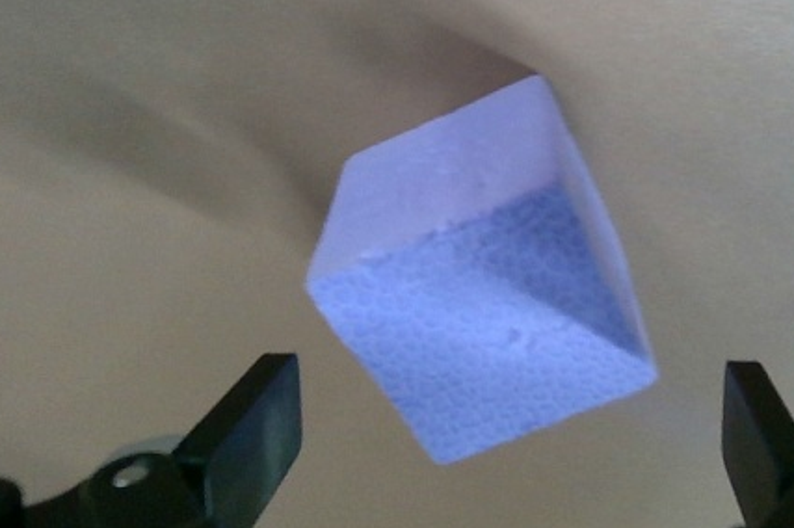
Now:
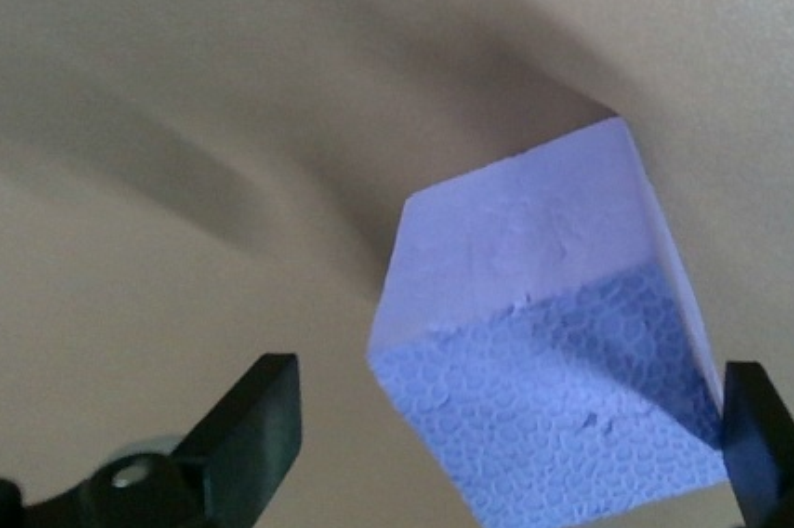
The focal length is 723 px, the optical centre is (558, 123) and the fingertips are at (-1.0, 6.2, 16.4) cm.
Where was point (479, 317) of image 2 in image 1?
[406, 243]
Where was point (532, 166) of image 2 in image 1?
[459, 121]
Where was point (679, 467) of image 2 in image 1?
[598, 378]
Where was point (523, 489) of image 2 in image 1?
[457, 407]
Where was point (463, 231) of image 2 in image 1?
[395, 178]
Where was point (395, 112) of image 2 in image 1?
[336, 86]
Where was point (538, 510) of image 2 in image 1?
[473, 427]
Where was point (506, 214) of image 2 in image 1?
[434, 161]
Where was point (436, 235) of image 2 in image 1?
[371, 184]
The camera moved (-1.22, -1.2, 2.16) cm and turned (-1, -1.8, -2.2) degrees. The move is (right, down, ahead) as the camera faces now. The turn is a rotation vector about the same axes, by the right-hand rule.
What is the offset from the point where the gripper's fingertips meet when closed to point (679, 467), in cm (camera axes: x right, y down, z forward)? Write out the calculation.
In image 1: (598, 378)
Lens distortion: small
Without the rotation = (598, 378) rotated by (1, 1.8, 2.2) degrees = (611, 366)
Shift in y = 366 − 467 = -101 px
Pixels from centre = 366 − 123 = 243 px
Depth = (focal length × move down − pixels from centre × move ahead) ÷ shift = (723 × (-1.2) − 243 × 2.16) ÷ (-101) = (-867.6 − 524.88) ÷ (-101) = -1392.48 ÷ (-101) = 13.8 cm
Right of the camera = (x − centre x) × depth ÷ focal length = (679 − 558) × 13.8 ÷ 723 = 2.3 cm
Down from the camera = (y − centre y) × depth ÷ focal length = (467 − 123) × 13.8 ÷ 723 = 6.6 cm
Offset = (right, down, depth) − fingertips = (2.3, 6.6, 13.8) − (-1.0, 6.2, 16.4) = (3.3, 0.4, -2.6) cm
Between the fingers? maybe
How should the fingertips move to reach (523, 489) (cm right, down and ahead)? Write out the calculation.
In image 1: (457, 407)
Lens distortion: small
Without the rotation = (457, 407) rotated by (1, 1.8, 2.2) degrees = (470, 388)
Shift in y = 388 − 489 = -101 px
Pixels from centre = 388 − 123 = 265 px
Depth = (focal length × move down − pixels from centre × move ahead) ÷ shift = (723 × (-1.2) − 265 × 2.16) ÷ (-101) = (-867.6 − 572.4) ÷ (-101) = -1440 ÷ (-101) = 14.3 cm
Right of the camera = (x − centre x) × depth ÷ focal length = (523 − 558) × 14.3 ÷ 723 = -0.7 cm
Down from the camera = (y − centre y) × depth ÷ focal length = (489 − 123) × 14.3 ÷ 723 = 7.2 cm
Offset = (right, down, depth) − fingertips = (-0.7, 7.2, 14.3) − (-1.0, 6.2, 16.4) = (0.3, 1.0, -2.1) cm
Between the fingers? yes
